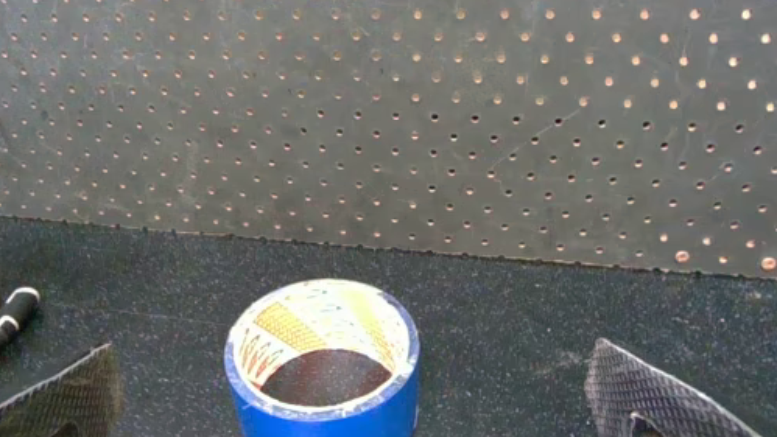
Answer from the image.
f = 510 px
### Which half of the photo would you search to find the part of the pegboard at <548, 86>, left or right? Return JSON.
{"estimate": "right"}

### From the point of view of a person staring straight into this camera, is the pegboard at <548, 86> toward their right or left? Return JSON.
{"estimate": "left"}

